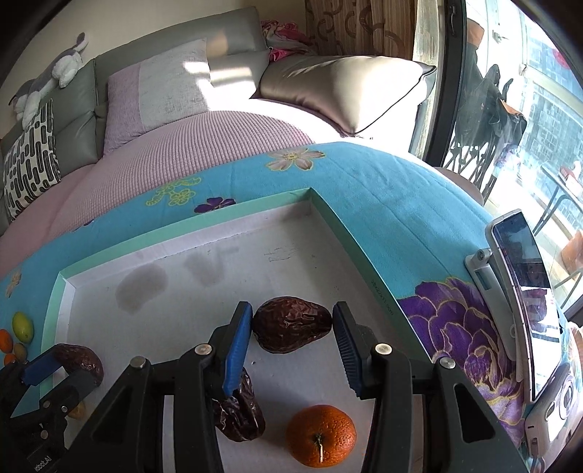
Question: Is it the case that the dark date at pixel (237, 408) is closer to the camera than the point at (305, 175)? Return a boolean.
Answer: True

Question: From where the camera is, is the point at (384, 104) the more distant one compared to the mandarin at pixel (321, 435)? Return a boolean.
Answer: True

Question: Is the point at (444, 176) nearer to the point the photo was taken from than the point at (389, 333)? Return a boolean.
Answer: False

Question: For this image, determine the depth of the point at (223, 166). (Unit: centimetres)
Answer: 29.5 cm.

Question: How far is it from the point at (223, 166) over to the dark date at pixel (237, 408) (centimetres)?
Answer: 29.4 cm.

